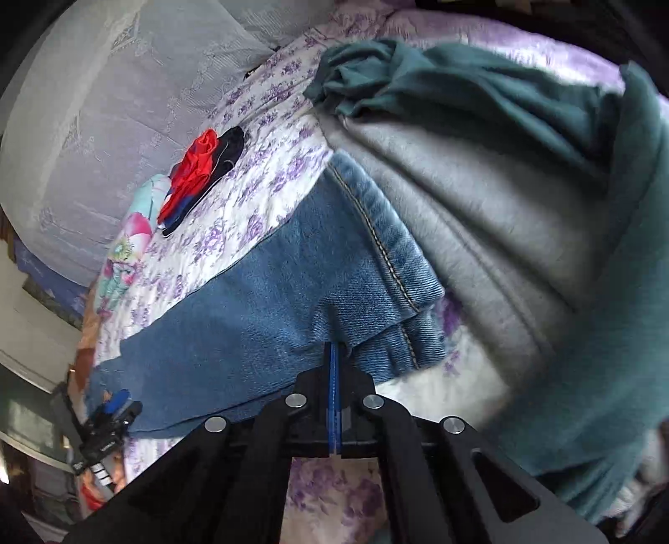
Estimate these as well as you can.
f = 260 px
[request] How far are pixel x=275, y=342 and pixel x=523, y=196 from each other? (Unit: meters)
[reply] 0.158 m
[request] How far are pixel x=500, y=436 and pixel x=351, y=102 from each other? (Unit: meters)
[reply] 0.310 m
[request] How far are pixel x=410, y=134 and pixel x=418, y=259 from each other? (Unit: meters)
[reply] 0.110 m
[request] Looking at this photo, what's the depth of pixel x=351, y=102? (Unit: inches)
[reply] 9.2 in
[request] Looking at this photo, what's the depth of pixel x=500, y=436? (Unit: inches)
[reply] 2.7 in
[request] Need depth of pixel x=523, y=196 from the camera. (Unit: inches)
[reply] 3.7 in
